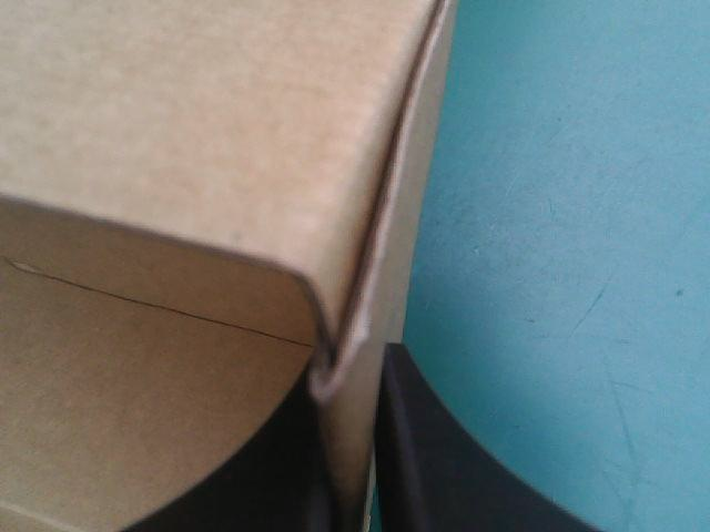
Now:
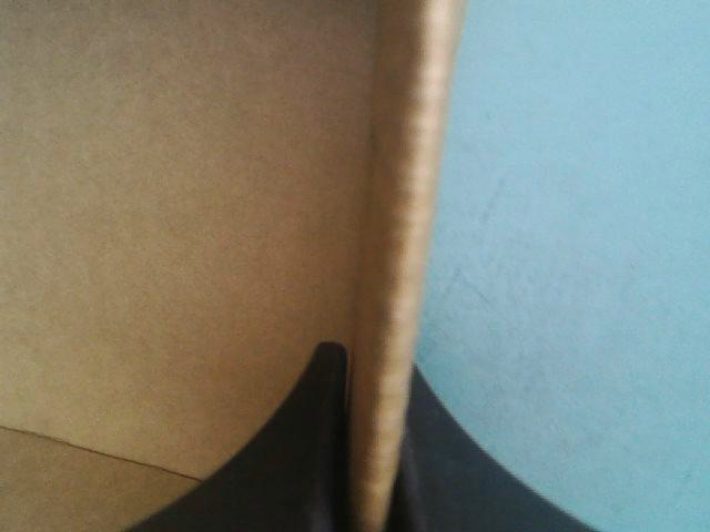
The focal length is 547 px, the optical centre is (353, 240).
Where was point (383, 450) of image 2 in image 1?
moved
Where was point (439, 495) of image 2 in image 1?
on the gripper
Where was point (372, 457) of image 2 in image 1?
moved
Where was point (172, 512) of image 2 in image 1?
on the gripper
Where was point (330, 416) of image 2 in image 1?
on the gripper
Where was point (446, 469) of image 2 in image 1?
on the gripper
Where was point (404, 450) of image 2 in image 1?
on the gripper
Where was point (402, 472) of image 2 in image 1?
on the gripper
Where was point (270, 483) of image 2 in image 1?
on the gripper
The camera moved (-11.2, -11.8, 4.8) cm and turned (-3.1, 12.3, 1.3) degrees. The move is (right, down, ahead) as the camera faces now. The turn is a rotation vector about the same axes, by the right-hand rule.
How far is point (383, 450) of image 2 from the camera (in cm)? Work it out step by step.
In image 1: it moved, so can't triangulate
Depth by eye ~ 8.2 cm
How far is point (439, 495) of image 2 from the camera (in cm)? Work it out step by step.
In image 1: it moves with the camera, so can't triangulate
Depth by eye ~ 6.7 cm
